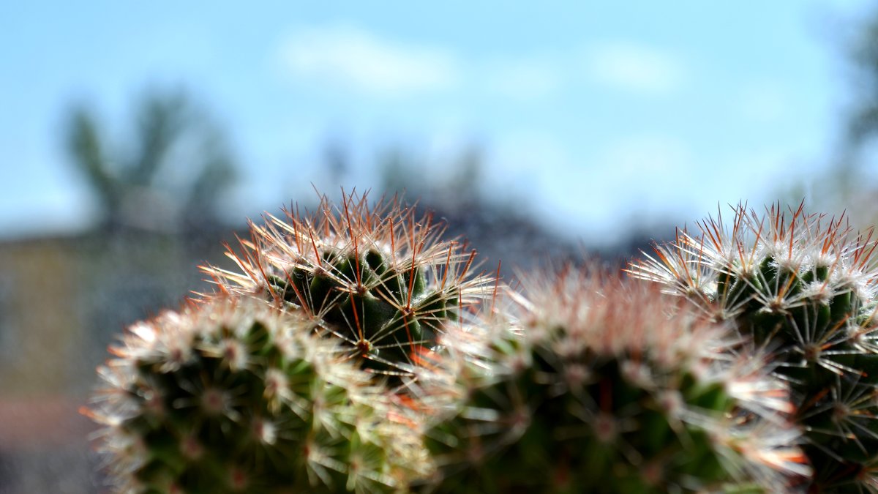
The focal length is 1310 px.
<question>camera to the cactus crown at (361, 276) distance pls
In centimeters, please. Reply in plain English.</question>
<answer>From the lens, the cactus crown at (361, 276) is about 22.1 cm away.</answer>
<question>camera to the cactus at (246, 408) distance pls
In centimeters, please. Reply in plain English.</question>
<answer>From the lens, the cactus at (246, 408) is about 17.8 cm away.</answer>
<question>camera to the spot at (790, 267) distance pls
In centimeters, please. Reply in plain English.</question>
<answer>From the lens, the spot at (790, 267) is about 21.6 cm away.</answer>
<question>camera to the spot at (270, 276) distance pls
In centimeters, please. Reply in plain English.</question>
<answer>From the lens, the spot at (270, 276) is about 22.9 cm away.</answer>
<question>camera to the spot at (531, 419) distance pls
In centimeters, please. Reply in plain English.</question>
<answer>From the lens, the spot at (531, 419) is about 16.2 cm away.</answer>
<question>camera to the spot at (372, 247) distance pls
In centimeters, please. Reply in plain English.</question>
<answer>From the lens, the spot at (372, 247) is about 22.8 cm away.</answer>
